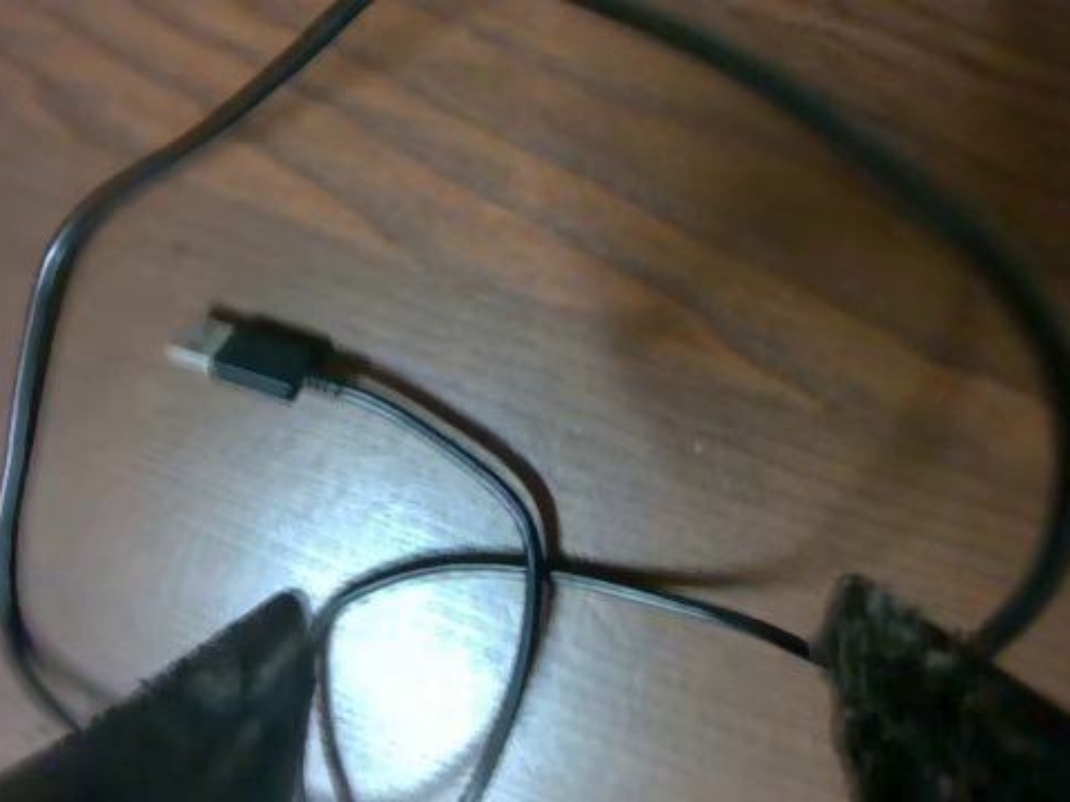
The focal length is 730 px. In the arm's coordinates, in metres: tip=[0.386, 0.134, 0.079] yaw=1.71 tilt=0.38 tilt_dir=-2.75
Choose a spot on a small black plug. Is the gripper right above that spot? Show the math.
Small black plug: pixel (259, 359)
Where the gripper would land: (588, 515)
Gap right in the picture ~ -0.082 m
Gap up in the picture ~ 0.039 m
Picture right, in the arm's axes = (cos(yaw), sin(yaw)) = (cos(1.71), sin(1.71)) = (-0.139, 0.990)
Picture up, in the arm's axes = (-sin(yaw), cos(yaw)) = (-0.990, -0.139)
Move = gap right * picture right + gap up * picture up = -0.082 * (-0.139, 0.990) + 0.039 * (-0.990, -0.139) = (-0.027, -0.087) m
Goal = tip + move = (0.386, 0.134) + (-0.027, -0.087) = (0.359, 0.047) m
Length of the move = sqrt((-0.027)**2 + (-0.087)**2) = 0.091 m
Lined up (within 0.02 m)? 0.091 >= 0.02, so no
